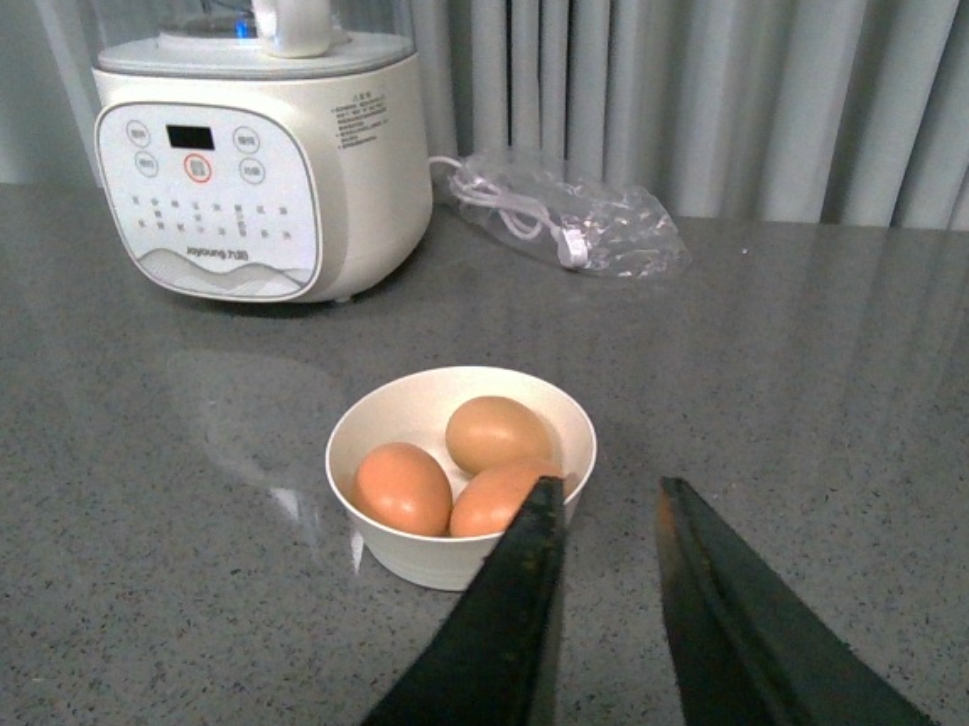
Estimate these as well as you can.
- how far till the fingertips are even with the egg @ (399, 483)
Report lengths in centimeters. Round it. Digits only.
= 14
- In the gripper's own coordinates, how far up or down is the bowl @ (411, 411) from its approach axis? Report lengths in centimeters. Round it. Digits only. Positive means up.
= -13
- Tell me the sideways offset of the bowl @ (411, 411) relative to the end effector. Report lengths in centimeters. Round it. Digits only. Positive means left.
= 8
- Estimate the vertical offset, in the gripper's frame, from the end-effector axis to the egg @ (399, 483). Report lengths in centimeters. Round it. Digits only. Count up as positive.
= -12
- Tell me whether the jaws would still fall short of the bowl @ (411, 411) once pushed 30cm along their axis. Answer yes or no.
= No
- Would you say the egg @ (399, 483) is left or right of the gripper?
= left
